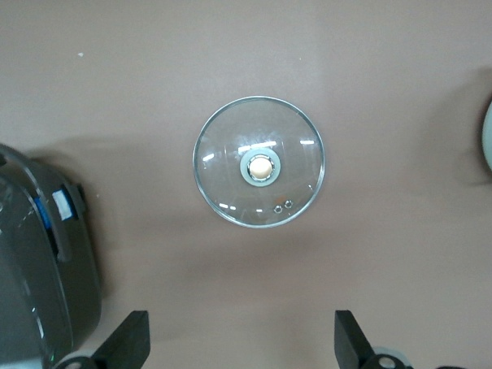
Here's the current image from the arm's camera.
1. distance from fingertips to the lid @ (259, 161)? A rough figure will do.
Around 16 inches.
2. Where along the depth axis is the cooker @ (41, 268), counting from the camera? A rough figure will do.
Around 17 inches.
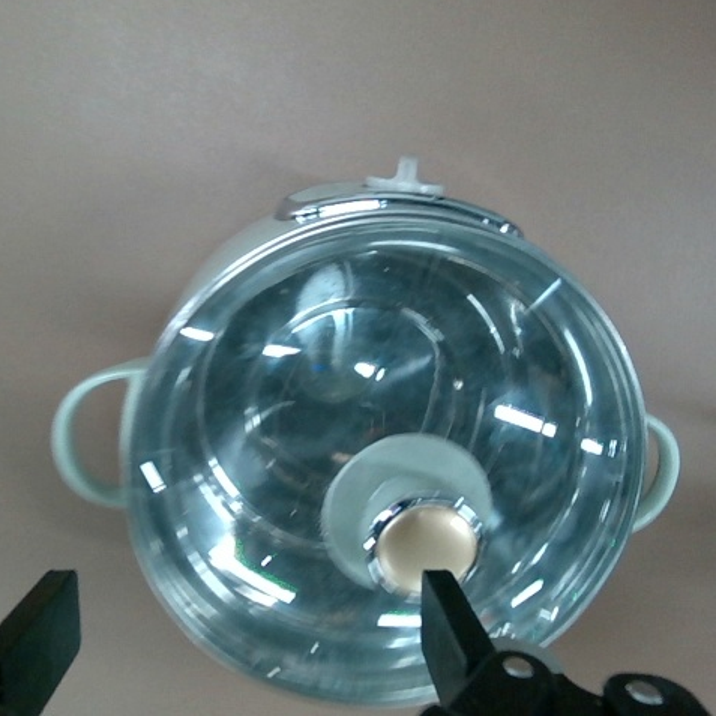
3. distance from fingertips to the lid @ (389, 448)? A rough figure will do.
Around 3 inches.
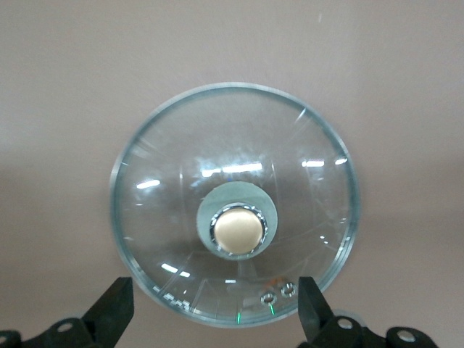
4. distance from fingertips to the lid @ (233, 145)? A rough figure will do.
Around 6 inches.
